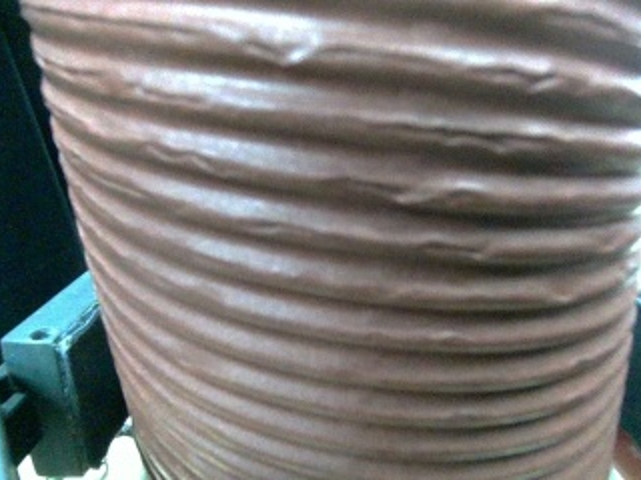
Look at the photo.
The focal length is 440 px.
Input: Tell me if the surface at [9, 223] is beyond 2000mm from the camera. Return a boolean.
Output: False
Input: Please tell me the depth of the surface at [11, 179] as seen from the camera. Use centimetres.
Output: 101.1cm.
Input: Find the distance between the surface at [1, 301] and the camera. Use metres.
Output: 1.013m.
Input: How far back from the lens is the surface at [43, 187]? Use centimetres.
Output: 108.6cm.
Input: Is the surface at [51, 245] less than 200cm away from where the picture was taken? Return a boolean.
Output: True
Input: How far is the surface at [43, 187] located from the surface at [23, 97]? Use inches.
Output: 8.5in.
